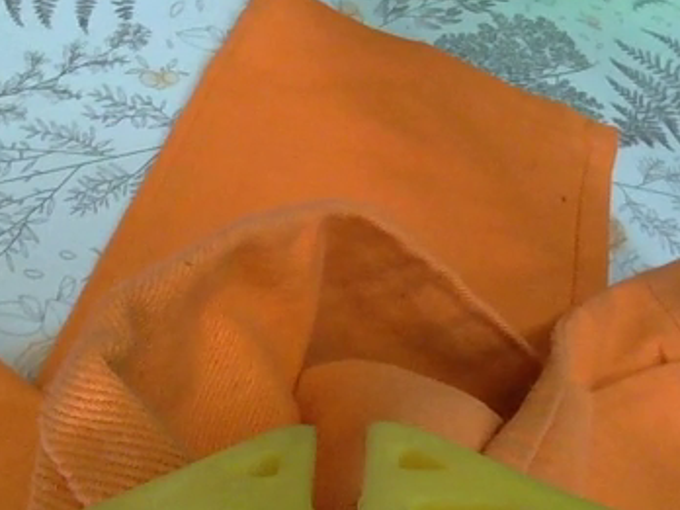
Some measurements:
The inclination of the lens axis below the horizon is 59°.
